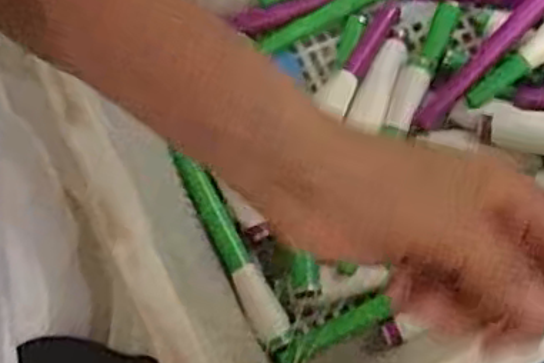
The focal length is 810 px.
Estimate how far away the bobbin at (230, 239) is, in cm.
67.8
